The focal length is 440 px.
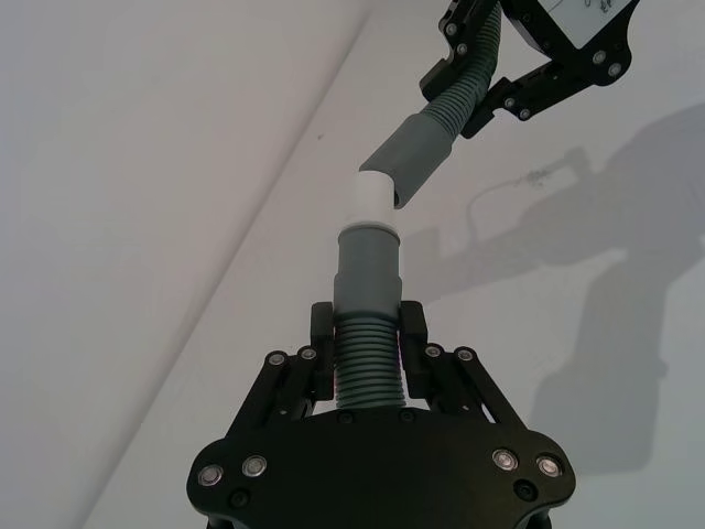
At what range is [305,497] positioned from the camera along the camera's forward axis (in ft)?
0.322

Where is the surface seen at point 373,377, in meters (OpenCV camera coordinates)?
(0.008, 0.039, 0.153)

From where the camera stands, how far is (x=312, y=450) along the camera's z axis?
10.9 cm

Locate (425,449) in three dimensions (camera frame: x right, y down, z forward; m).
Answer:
(0.019, 0.046, 0.110)

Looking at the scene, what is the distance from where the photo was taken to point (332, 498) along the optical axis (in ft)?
0.321

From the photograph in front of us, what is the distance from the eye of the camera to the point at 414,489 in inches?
3.93

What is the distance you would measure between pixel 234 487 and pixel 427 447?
4.8 centimetres

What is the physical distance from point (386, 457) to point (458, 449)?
19mm

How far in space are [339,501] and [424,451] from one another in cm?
2.5

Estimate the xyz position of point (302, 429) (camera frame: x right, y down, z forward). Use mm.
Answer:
(-13, 43, 115)

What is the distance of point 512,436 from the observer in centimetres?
11.3

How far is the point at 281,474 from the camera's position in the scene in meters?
0.103

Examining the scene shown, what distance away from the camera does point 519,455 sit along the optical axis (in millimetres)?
108

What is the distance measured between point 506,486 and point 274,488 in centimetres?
5.4

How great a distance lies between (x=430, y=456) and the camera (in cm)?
10.8

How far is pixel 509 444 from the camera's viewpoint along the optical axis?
0.363 feet
